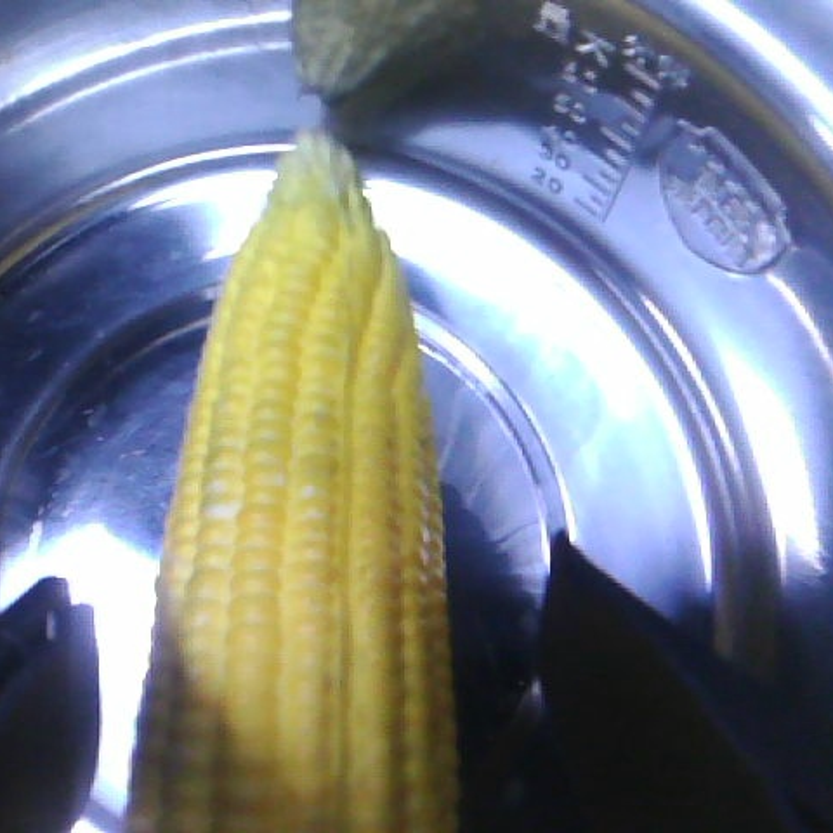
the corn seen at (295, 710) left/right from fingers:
left by 0.003 meters
